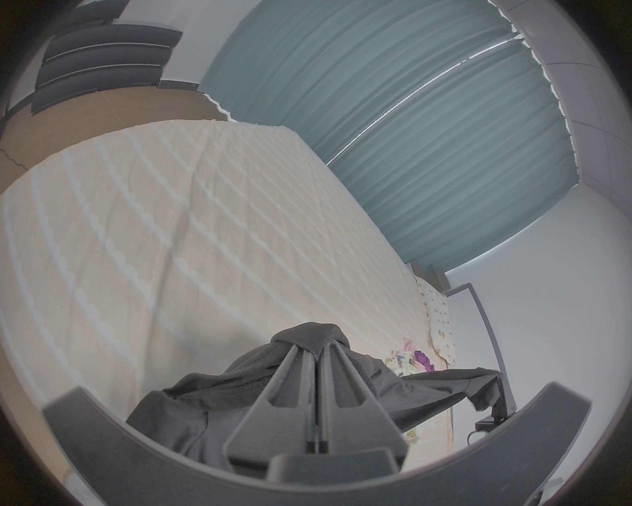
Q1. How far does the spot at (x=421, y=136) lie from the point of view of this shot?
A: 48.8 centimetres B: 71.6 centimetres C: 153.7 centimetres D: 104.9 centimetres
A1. D: 104.9 centimetres

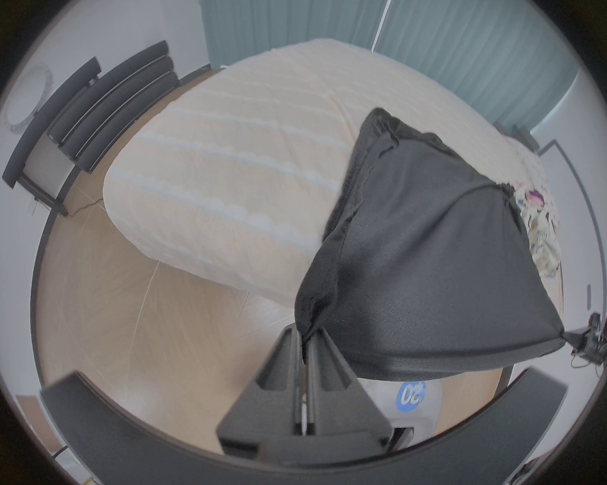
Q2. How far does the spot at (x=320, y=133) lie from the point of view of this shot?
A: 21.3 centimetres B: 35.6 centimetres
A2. A: 21.3 centimetres

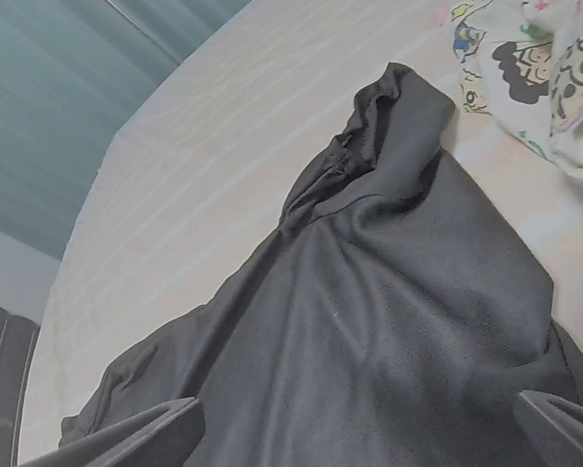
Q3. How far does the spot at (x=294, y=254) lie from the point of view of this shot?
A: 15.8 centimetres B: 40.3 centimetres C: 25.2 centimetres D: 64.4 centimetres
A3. C: 25.2 centimetres

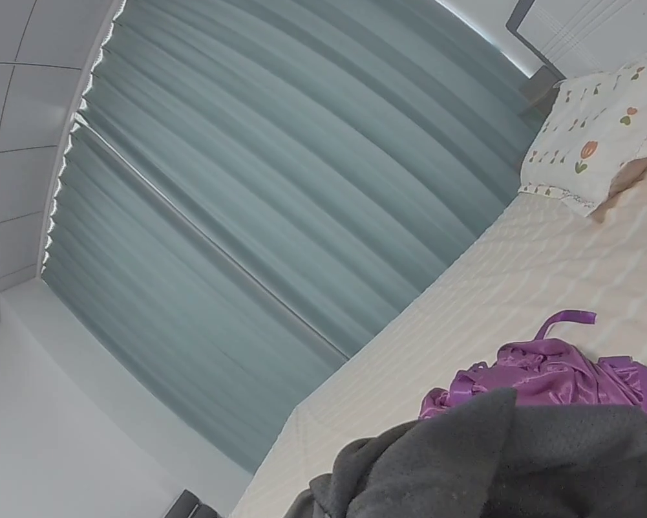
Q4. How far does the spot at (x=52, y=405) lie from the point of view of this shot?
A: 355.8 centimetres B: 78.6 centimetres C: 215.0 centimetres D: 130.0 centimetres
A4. C: 215.0 centimetres

